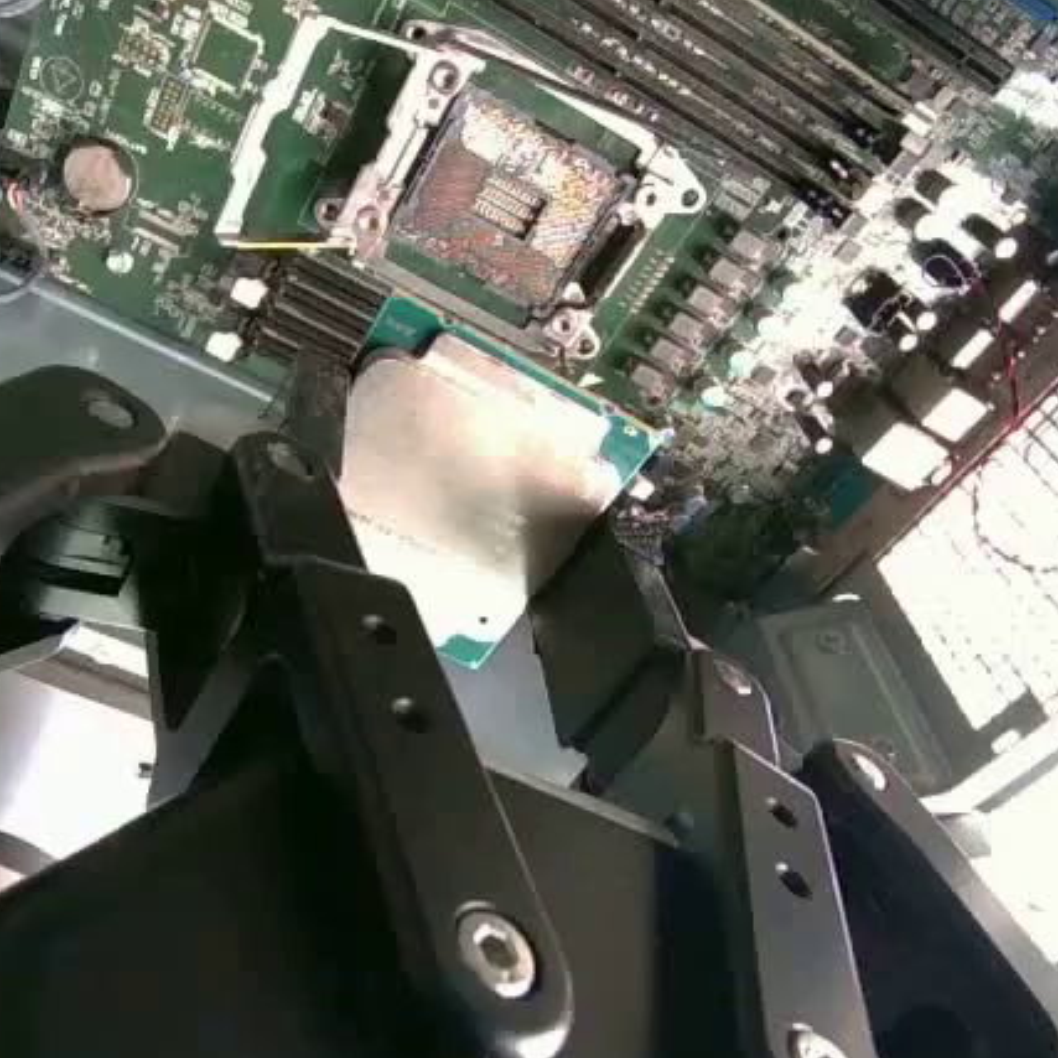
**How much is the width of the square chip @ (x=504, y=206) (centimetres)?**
5.6 centimetres

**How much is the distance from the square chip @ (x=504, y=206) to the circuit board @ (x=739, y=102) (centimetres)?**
7.2 centimetres

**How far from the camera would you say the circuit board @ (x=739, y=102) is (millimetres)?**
276 millimetres

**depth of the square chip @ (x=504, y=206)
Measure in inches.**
11.7 inches

